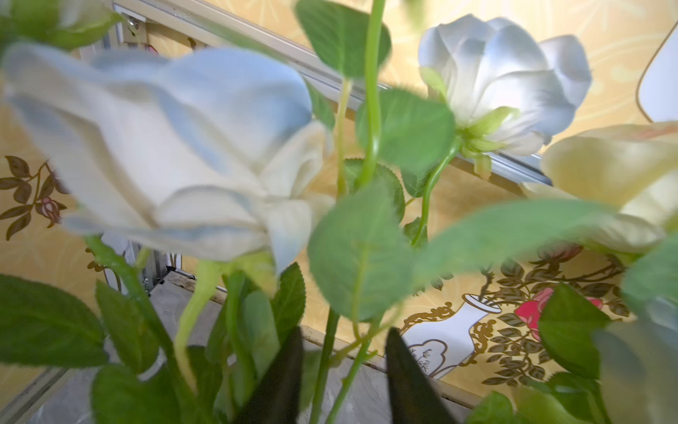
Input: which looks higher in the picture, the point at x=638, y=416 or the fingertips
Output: The fingertips.
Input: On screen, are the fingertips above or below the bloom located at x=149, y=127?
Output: Below.
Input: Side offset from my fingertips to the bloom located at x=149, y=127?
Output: Left: 4.1 centimeters.
